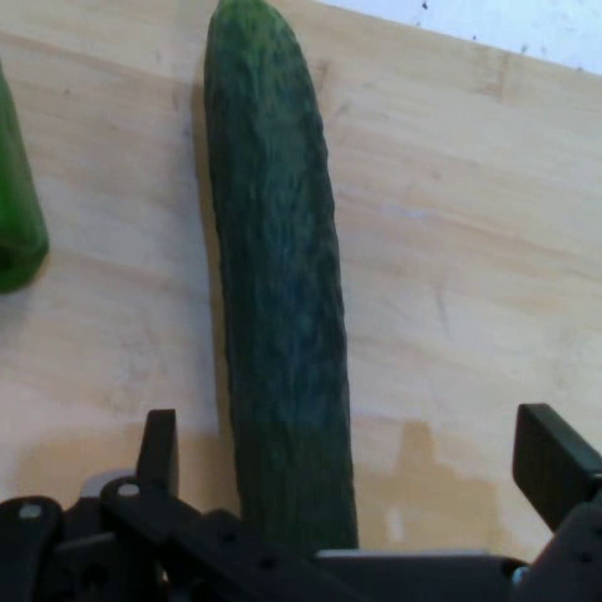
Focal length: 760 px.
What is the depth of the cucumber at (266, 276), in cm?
24.1
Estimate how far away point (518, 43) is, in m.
0.295
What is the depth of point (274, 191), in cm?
23.4
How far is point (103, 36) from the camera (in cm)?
29.5
